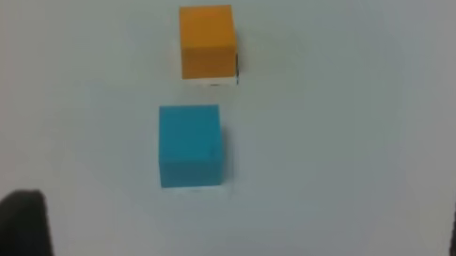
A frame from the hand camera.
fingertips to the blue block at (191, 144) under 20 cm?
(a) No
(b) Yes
(a)
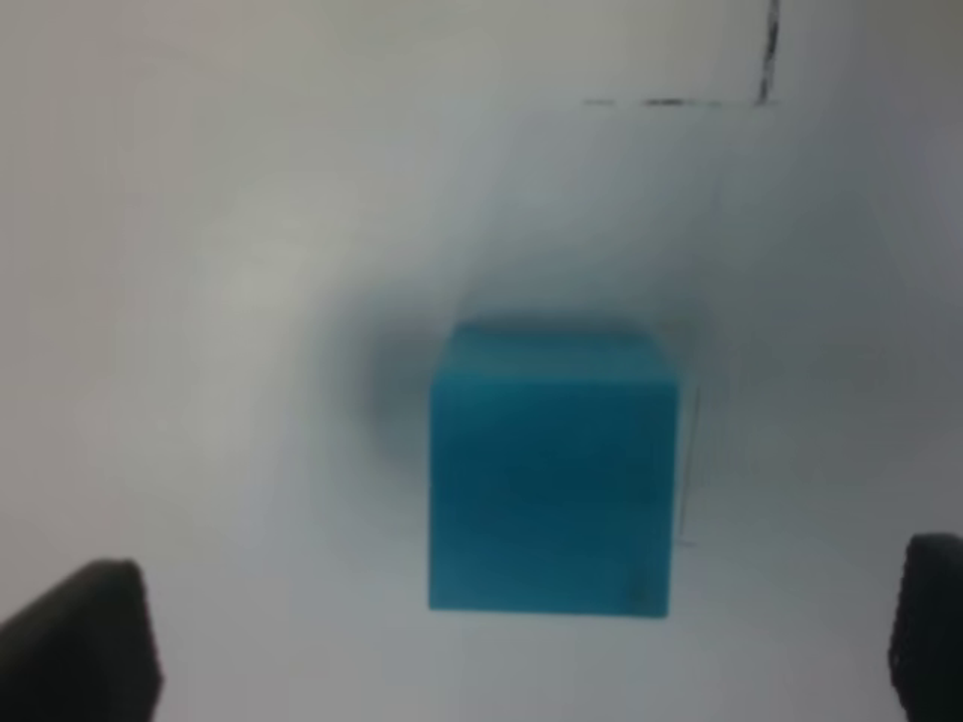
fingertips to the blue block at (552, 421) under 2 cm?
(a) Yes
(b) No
(b)
